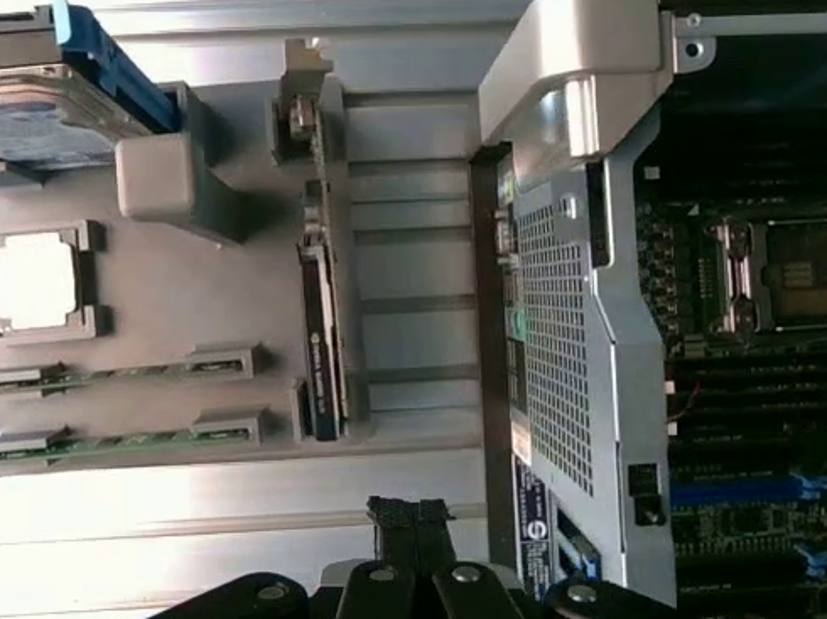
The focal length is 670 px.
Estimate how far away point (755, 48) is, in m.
0.24
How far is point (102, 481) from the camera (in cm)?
37.2
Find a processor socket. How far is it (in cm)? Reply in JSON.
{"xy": [797, 272], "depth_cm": 36.9}
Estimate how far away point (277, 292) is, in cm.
36.8
